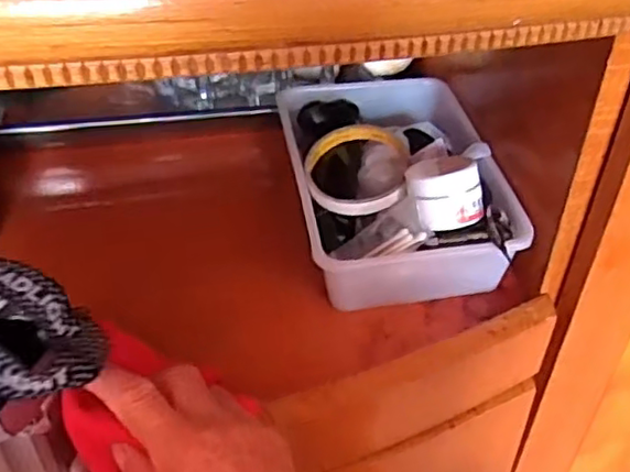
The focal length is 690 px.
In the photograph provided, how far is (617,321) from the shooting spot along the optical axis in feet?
1.650

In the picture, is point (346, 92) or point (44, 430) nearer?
point (44, 430)

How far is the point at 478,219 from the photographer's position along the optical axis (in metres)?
0.489

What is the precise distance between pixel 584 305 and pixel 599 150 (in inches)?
4.90

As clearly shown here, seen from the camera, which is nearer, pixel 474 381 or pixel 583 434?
pixel 474 381

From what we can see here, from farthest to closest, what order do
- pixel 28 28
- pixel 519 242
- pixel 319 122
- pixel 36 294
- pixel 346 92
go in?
1. pixel 346 92
2. pixel 319 122
3. pixel 519 242
4. pixel 36 294
5. pixel 28 28

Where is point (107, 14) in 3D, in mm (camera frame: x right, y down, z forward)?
(-67, -73, 231)

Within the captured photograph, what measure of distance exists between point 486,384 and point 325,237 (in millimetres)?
163

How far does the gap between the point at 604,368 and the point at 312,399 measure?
0.829ft

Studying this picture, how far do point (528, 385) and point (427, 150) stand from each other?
0.203m

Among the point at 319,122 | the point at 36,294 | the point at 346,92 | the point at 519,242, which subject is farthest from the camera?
the point at 346,92

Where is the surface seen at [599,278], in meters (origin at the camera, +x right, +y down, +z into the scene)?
(0.201, 0.031, 0.468)

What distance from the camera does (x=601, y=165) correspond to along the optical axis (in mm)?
425

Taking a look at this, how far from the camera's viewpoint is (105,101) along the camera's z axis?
75.5cm

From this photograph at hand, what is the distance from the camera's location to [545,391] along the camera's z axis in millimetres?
552

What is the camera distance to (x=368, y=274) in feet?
1.619

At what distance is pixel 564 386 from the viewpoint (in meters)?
0.548

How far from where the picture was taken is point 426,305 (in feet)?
1.682

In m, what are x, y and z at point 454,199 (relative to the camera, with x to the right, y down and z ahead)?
(0.101, -0.026, 0.489)

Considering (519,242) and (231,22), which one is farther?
(519,242)

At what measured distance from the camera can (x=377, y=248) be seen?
488mm

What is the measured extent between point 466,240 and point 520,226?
4.3 cm

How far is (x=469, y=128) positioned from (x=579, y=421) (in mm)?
274
